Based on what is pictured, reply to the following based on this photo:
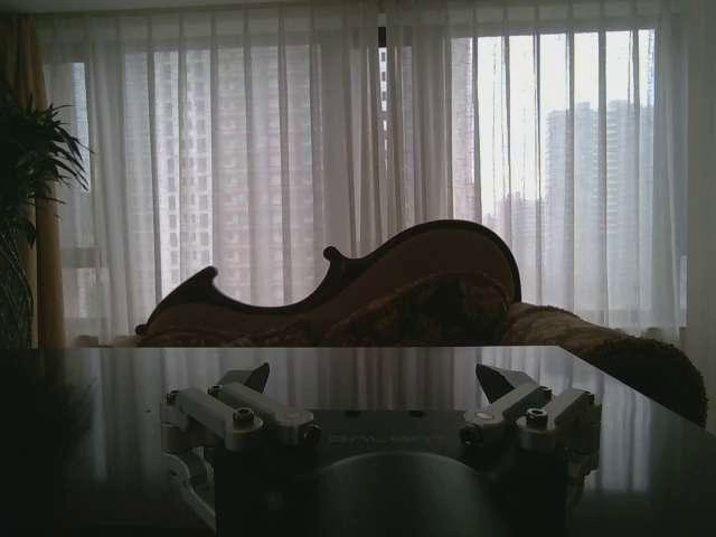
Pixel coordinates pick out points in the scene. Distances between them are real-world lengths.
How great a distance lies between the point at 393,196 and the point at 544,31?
3.998 feet

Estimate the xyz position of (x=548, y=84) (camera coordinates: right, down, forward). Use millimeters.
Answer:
(1073, -1023, 2384)

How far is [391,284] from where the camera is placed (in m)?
1.802

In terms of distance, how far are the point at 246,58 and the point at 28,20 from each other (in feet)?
3.952

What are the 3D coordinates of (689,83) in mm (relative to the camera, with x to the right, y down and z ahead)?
(1449, -807, 1870)

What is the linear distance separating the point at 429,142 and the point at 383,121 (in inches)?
11.15

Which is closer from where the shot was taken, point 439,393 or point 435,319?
point 439,393

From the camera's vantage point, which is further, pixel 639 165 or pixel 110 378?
pixel 639 165

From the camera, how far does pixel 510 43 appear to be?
239.1cm

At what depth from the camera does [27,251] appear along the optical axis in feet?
7.677

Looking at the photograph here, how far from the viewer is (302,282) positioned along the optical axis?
2483mm

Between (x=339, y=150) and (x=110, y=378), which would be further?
(x=339, y=150)

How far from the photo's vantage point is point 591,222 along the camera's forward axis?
237.8cm

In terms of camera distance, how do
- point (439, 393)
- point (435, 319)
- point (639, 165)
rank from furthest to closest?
point (639, 165)
point (435, 319)
point (439, 393)

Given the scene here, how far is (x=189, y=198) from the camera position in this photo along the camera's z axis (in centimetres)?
249.5

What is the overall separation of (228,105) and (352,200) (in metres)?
0.888

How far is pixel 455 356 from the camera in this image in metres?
0.624

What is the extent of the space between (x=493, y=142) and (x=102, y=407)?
2.395 m

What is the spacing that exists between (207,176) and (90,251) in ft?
2.751

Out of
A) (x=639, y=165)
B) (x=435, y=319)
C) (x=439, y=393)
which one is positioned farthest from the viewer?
(x=639, y=165)

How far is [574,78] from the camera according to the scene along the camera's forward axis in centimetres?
237.1

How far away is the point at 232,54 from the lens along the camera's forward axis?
8.042ft

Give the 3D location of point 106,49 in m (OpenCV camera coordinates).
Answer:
(-1.418, -1.273, 2.492)
